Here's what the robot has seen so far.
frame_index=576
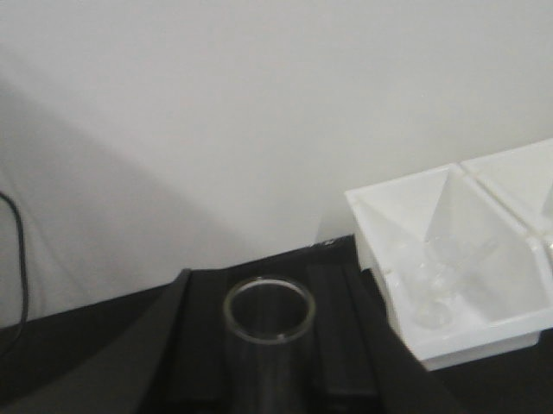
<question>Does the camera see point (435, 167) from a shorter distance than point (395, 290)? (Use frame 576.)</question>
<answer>no</answer>
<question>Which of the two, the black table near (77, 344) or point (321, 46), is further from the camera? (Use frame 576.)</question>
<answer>the black table near (77, 344)</answer>
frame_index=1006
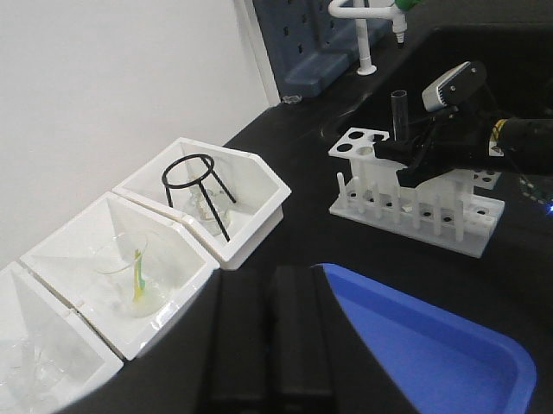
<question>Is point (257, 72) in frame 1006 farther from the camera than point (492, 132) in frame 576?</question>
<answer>yes</answer>
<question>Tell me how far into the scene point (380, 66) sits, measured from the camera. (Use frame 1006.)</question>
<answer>100 cm</answer>
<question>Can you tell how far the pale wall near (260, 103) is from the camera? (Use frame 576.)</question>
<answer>58 cm</answer>
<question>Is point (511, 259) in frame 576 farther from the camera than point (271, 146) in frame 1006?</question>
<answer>no</answer>
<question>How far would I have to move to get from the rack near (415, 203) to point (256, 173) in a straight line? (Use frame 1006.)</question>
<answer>23 cm</answer>
